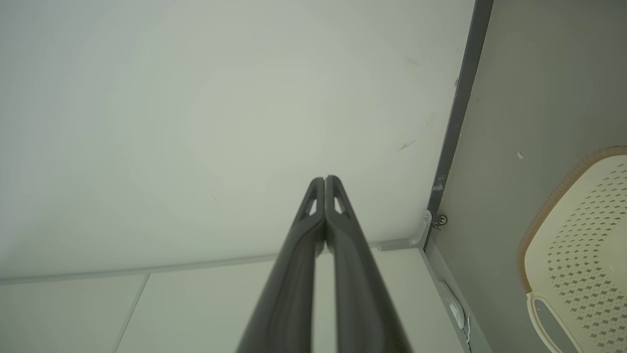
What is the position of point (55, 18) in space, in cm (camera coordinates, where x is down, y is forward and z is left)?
(-34.3, 49.4, 56.8)

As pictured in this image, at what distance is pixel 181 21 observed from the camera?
1.712 ft

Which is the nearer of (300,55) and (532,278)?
(532,278)

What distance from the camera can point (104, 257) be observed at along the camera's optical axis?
1001mm

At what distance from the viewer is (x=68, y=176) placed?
2.434 ft

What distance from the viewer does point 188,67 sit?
584 mm

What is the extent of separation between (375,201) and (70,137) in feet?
3.205

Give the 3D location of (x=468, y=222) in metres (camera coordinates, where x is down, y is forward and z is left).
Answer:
(0.154, 0.777, -0.495)

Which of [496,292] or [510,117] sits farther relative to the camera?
[496,292]

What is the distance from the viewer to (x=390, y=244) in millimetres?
1023

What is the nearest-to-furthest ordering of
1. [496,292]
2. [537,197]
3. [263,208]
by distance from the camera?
[537,197] → [496,292] → [263,208]

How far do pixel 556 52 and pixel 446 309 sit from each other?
794 millimetres

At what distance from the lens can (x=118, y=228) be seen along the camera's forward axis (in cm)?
89.8

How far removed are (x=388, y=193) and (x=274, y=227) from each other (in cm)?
45.3

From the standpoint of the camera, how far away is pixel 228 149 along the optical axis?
28.87 inches

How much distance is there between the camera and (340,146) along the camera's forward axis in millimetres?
758

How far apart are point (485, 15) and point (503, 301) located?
743mm

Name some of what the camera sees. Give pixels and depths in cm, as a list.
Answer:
- pale wall (196, 122): 67.4 cm
